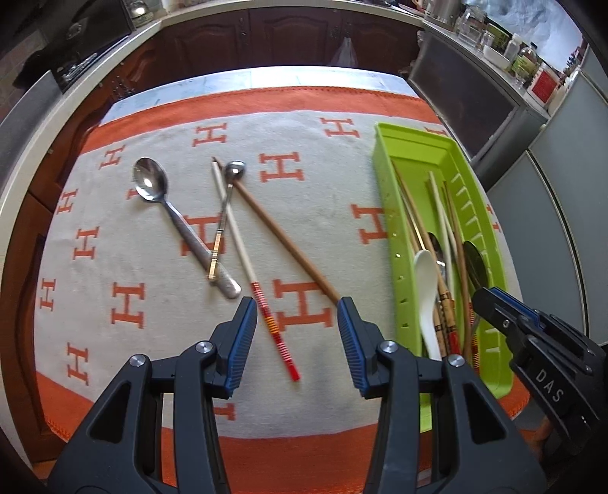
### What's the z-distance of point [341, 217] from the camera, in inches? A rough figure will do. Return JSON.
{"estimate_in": 9}

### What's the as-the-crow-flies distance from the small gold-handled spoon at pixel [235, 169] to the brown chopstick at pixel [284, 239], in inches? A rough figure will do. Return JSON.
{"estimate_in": 4}

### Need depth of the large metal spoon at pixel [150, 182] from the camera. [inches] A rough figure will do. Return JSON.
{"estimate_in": 9}

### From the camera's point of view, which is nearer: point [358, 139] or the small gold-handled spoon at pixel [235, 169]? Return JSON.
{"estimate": "small gold-handled spoon at pixel [235, 169]"}

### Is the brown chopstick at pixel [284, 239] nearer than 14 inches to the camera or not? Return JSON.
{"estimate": true}

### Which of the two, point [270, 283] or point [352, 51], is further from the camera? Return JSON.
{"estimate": "point [352, 51]"}

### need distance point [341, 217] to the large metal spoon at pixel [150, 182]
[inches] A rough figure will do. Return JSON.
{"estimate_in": 8}

